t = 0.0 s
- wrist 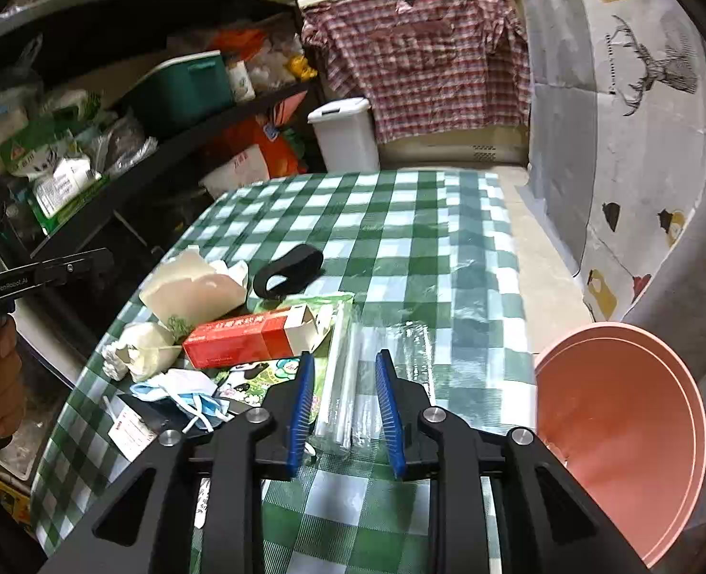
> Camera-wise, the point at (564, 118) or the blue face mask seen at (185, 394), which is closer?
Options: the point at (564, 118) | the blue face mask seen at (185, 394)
the blue face mask seen at (185, 394)
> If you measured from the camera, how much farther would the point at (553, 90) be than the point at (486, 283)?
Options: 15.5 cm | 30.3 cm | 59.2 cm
30.3 cm
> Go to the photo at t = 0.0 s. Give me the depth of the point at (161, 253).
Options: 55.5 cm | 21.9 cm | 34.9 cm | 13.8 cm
55.5 cm
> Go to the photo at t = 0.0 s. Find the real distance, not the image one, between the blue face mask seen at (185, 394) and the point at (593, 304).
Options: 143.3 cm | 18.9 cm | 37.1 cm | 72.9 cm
72.9 cm
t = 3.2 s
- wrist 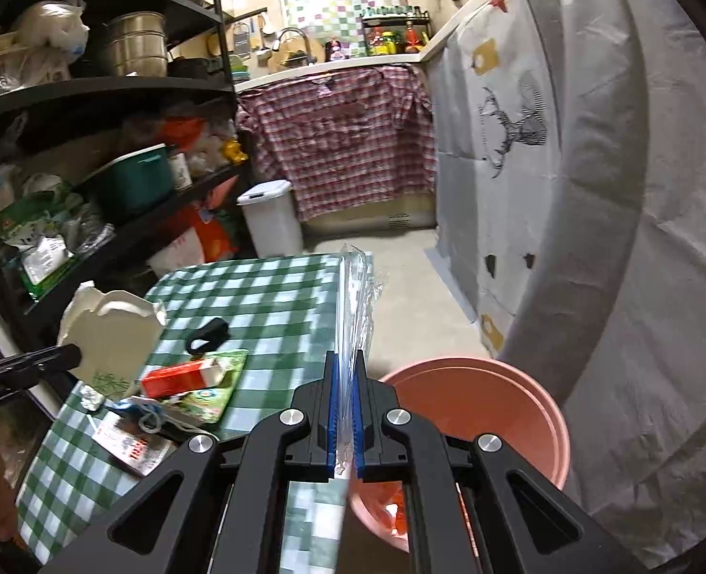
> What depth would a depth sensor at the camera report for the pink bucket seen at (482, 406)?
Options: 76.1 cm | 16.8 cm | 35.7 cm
35.7 cm
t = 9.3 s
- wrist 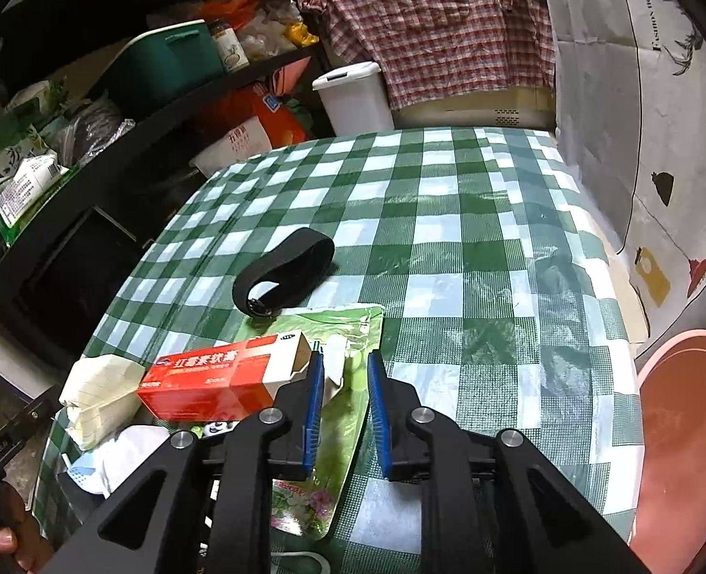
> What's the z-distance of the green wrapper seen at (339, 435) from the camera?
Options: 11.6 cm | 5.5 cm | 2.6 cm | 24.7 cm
11.6 cm
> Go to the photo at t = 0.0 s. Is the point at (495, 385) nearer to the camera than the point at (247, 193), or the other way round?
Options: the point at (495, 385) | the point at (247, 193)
the point at (495, 385)
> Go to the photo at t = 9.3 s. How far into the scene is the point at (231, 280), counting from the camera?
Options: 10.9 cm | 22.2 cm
22.2 cm
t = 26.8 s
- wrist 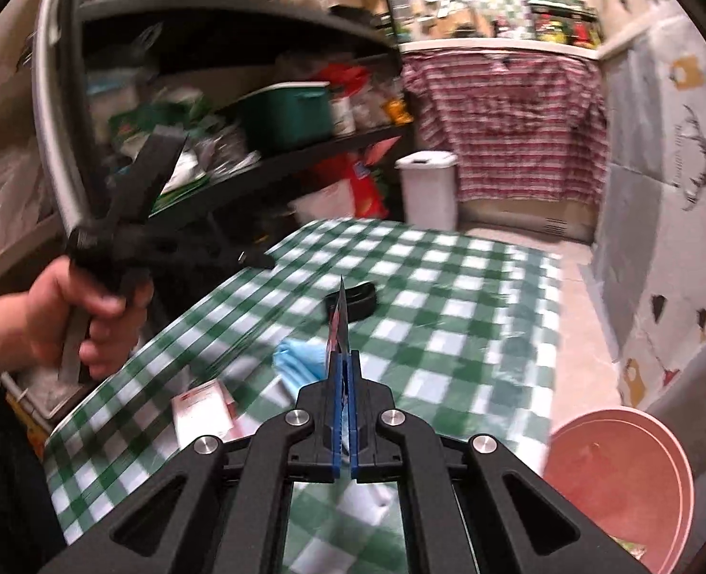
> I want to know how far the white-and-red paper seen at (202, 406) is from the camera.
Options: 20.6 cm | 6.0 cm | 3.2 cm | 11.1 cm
20.6 cm
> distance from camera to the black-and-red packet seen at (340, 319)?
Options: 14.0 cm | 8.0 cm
14.0 cm
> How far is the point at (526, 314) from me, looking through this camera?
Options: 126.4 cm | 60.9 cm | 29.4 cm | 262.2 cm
29.4 cm
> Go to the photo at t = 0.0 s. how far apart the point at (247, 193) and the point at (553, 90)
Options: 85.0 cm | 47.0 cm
85.0 cm
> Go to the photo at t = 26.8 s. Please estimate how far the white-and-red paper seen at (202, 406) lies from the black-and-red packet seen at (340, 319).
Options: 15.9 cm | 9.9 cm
15.9 cm
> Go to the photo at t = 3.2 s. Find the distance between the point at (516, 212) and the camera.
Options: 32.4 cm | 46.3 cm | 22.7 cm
46.3 cm
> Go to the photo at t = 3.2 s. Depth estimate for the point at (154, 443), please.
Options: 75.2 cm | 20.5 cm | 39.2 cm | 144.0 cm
20.5 cm
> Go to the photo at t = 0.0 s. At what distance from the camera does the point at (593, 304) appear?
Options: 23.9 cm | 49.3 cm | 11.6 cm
49.3 cm
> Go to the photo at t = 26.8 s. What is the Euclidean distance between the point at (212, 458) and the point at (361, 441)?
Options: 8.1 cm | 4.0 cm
4.0 cm
